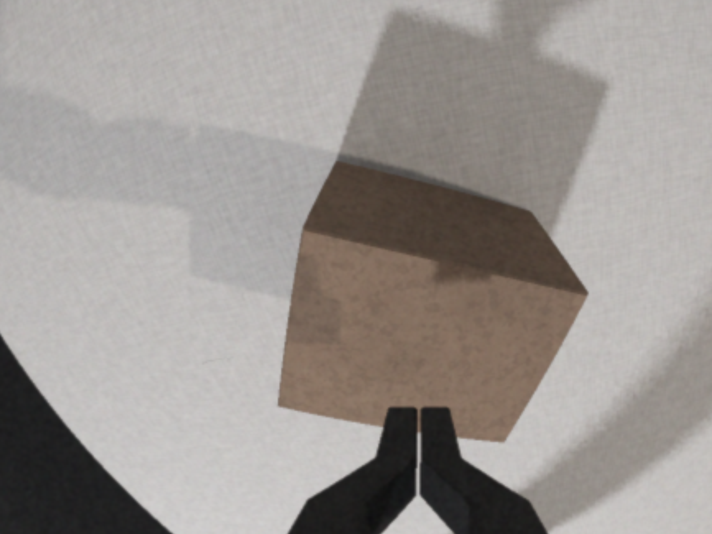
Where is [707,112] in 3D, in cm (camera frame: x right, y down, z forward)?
(17.1, -7.7, 15.9)

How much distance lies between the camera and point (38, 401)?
1445mm

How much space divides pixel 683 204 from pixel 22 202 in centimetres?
37.5

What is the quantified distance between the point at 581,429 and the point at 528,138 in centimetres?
20.8

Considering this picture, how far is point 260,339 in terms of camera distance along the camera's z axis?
244mm

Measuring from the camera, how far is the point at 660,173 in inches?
6.98

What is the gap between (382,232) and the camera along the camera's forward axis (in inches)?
5.31

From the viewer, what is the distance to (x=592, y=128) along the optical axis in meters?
0.172

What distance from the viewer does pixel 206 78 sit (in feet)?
0.584

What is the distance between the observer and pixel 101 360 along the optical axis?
268 millimetres

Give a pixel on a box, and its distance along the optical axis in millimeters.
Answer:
(423, 304), 135 millimeters

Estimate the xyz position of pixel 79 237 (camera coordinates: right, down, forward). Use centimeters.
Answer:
(-16.1, -1.6, 22.3)

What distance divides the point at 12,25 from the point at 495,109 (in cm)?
25.9

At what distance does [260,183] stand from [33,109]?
143mm

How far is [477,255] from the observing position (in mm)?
136
